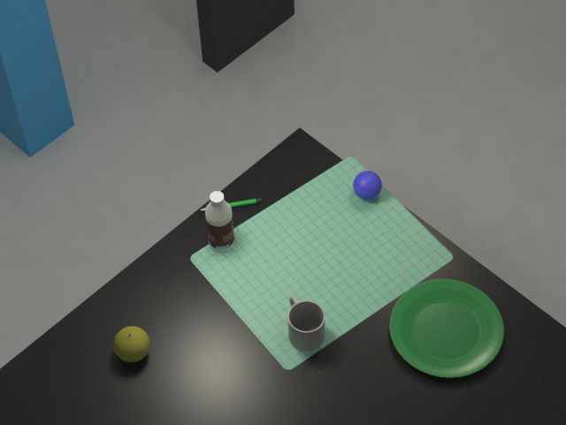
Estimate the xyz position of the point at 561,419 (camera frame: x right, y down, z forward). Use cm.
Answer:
(57.2, 42.5, 276.1)

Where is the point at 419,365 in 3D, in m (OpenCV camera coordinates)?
(0.288, 0.321, 2.824)

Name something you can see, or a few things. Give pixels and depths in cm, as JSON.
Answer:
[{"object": "ball", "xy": [367, 185], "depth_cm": 304.4}, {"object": "bottle", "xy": [219, 223], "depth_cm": 292.4}]

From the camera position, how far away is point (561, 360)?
2.840 m

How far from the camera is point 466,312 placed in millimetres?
2910

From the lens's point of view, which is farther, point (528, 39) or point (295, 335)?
point (528, 39)

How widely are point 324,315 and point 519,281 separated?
4.085 feet

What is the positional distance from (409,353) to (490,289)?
0.252m

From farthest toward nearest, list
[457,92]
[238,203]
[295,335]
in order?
[457,92] → [238,203] → [295,335]

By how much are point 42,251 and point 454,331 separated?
157.6 cm

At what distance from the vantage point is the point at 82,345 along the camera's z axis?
9.473 feet

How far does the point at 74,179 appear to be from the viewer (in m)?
4.169

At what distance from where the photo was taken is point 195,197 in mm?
4119

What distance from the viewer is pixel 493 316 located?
2.890m

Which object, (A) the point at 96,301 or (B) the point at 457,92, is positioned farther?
(B) the point at 457,92

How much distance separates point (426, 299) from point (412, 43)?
5.634 feet

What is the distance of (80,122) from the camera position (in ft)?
14.109

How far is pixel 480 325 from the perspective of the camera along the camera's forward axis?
288.8 cm
